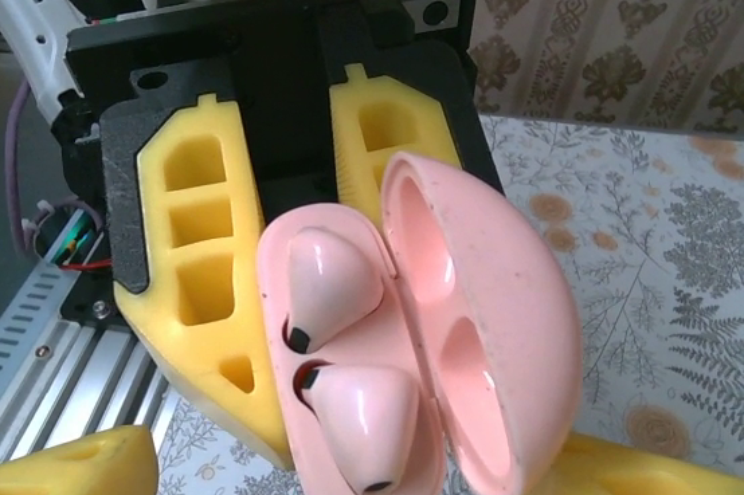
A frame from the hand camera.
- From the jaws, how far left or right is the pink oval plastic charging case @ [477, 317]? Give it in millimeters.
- Best guess: 17 mm right.
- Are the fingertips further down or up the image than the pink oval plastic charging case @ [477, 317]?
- The fingertips are further down in the image.
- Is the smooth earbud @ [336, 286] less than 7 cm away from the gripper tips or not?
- yes
